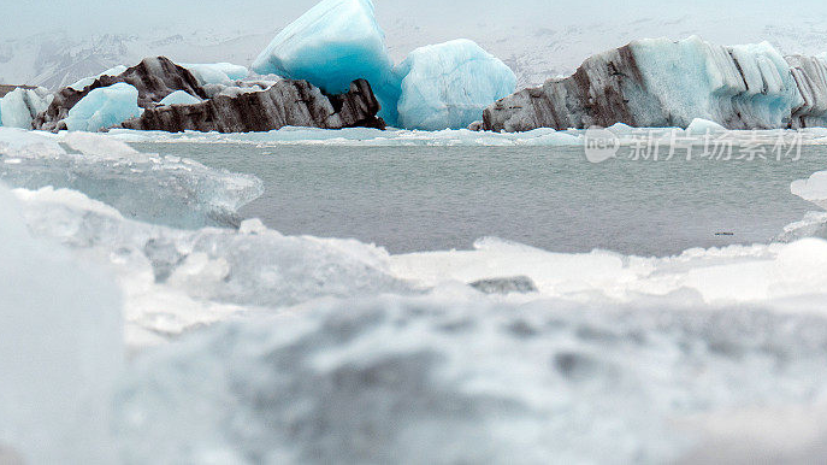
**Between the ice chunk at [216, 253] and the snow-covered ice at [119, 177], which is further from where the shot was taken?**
the snow-covered ice

